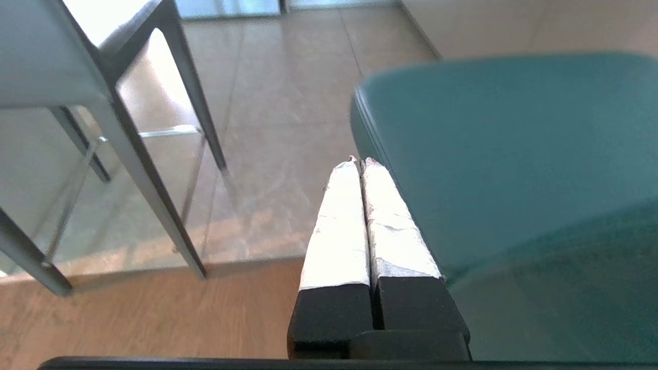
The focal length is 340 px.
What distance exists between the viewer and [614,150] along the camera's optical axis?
31.0cm

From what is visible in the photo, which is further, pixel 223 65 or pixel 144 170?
pixel 223 65

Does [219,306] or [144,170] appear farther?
[219,306]

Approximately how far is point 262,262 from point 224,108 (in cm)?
78.3

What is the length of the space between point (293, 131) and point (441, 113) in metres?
0.997

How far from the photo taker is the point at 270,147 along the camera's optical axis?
1.246 metres

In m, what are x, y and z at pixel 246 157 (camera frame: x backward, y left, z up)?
(-1.206, 0.301, 0.115)

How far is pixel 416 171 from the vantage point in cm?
30.2

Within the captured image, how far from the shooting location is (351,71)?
162.0 centimetres

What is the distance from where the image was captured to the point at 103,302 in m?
0.840

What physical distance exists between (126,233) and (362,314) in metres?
1.100

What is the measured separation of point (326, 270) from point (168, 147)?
1.319m

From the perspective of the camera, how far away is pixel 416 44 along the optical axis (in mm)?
1811

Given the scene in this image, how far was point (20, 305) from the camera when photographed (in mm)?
834

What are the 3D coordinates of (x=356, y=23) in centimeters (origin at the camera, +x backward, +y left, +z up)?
(-200.1, -16.0, 99.6)

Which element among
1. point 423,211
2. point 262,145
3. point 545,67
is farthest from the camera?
point 262,145

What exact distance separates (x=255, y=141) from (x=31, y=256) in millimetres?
736

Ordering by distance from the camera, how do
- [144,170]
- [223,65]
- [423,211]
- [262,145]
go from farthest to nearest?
[223,65] → [262,145] → [144,170] → [423,211]

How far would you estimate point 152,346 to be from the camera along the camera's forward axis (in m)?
0.772

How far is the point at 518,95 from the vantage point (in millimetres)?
372

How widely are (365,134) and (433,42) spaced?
1.445 m

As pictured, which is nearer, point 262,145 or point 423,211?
point 423,211

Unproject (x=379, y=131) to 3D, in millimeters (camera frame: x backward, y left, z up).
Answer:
(-342, -50, 59)
